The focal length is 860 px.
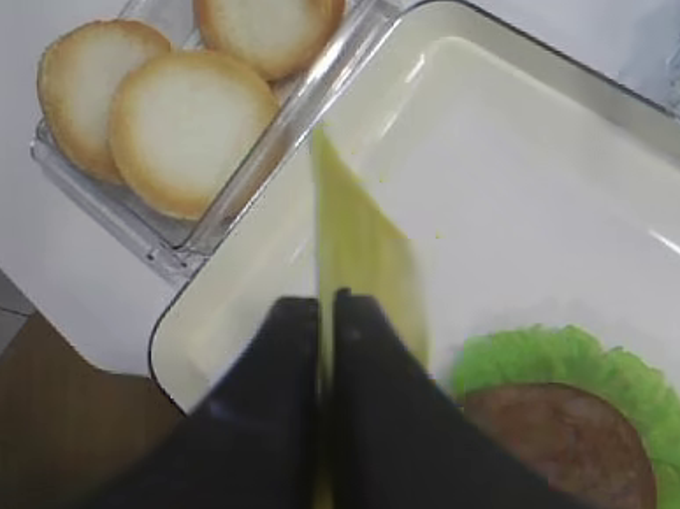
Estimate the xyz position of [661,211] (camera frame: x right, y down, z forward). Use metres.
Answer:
(0.147, -0.020, 0.396)

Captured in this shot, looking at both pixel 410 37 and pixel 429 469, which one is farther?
pixel 410 37

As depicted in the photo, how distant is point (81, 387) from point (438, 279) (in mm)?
1175

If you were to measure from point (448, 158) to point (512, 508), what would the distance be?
382 millimetres

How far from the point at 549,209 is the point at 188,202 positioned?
0.183 m

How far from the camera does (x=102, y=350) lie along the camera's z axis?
493 mm

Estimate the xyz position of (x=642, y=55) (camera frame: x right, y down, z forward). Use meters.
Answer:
(0.148, -0.098, 0.418)

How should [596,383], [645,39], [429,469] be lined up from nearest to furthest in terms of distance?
[429,469]
[596,383]
[645,39]

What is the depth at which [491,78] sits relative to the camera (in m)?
0.444

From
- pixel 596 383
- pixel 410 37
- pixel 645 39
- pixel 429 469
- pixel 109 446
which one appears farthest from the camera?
pixel 109 446

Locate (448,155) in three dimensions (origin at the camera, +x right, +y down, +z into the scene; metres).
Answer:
(0.056, -0.051, 0.441)

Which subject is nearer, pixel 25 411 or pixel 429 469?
pixel 429 469

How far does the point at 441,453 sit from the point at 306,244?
1.261ft

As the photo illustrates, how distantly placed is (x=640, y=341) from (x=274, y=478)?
34.2cm

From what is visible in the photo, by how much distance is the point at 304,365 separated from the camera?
97mm

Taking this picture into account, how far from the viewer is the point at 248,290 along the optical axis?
0.467 metres

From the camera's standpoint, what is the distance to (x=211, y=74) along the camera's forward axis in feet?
1.498

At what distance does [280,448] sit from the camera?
7.9cm

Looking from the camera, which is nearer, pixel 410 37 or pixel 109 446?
pixel 410 37

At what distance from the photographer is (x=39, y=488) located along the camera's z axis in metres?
1.453

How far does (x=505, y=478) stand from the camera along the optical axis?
0.073 meters

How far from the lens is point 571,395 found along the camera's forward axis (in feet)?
1.153

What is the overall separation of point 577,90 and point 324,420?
34.2 cm
